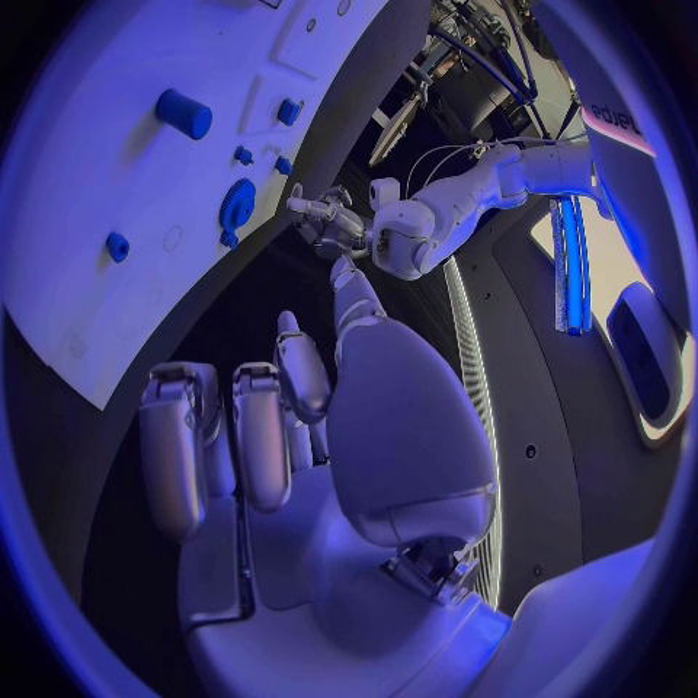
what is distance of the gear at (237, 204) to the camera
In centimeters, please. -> 19.9 centimeters.
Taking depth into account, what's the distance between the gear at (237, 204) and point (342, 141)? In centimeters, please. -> 44.5 centimeters.
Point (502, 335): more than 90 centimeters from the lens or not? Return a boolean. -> True
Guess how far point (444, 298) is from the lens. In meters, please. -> 2.185 meters.
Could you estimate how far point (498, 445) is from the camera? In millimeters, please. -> 1153 millimeters.
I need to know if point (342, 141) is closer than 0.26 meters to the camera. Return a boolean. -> False
